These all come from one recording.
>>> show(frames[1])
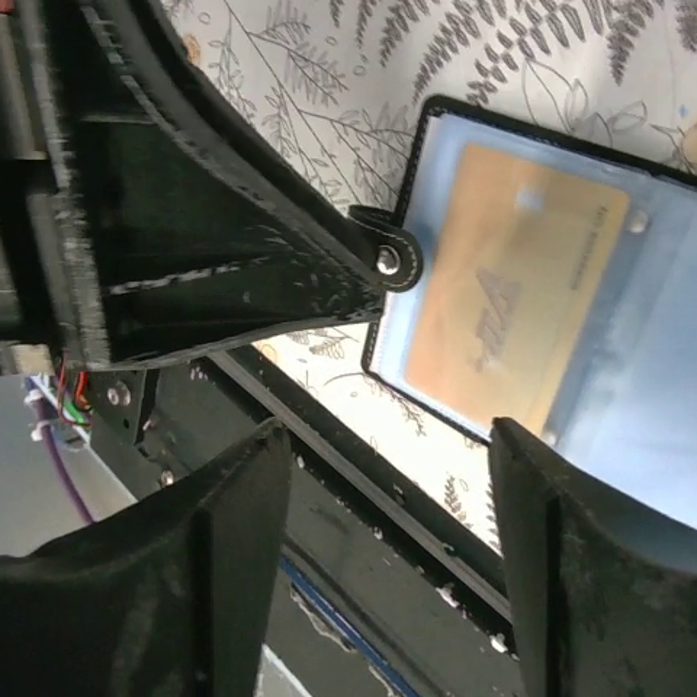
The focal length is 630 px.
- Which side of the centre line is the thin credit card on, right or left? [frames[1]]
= right
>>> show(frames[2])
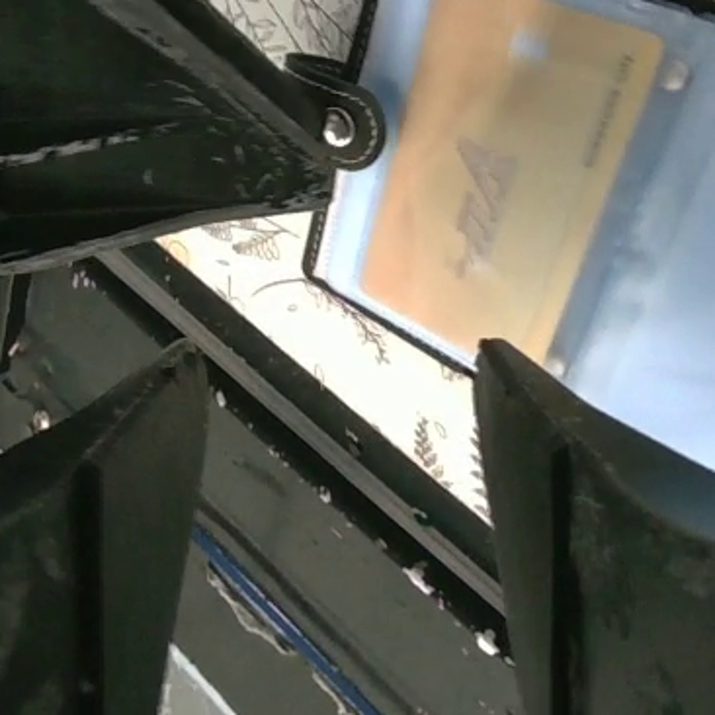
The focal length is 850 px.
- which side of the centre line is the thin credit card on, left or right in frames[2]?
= right
